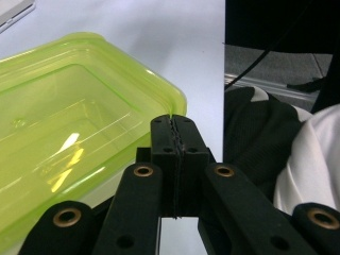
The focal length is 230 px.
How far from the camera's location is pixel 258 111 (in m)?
0.258

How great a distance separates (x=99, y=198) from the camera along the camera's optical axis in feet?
0.432

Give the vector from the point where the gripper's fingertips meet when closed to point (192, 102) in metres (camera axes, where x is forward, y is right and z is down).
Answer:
(0.087, 0.020, -0.029)

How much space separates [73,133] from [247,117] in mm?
176

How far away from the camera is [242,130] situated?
24.1 centimetres

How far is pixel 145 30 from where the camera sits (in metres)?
0.279

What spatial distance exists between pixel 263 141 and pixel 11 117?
22.4cm

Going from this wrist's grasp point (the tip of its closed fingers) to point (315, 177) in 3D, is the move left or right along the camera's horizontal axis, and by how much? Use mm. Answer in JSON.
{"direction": "right", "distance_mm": 115}

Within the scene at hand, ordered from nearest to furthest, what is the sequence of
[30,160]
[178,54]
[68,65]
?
[30,160] → [68,65] → [178,54]

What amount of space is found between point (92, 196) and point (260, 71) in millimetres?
1302

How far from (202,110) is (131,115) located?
0.194ft

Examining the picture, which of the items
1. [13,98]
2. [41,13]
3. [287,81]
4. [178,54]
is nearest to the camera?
[13,98]

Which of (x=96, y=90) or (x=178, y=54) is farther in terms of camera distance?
(x=178, y=54)

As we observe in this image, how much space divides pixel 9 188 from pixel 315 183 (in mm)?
217

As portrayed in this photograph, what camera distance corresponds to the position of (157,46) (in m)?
0.257

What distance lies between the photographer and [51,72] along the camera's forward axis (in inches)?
8.16

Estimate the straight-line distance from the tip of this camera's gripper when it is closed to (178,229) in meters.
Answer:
0.051

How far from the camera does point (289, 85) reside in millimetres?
1214

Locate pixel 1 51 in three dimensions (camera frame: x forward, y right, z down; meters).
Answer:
(0.224, -0.176, -0.080)

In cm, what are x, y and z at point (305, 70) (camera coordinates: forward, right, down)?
(131.4, 72.9, -30.8)

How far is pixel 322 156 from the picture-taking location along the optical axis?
20.2cm

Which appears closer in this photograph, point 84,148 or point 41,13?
point 84,148

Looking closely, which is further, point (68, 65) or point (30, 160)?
point (68, 65)

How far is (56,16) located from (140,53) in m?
0.139

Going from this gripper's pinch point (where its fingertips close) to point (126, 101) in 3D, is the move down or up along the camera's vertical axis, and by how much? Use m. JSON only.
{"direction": "up", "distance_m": 0.030}

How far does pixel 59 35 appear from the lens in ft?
0.835

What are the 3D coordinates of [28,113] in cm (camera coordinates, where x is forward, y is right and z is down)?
(17.6, -11.4, -1.2)
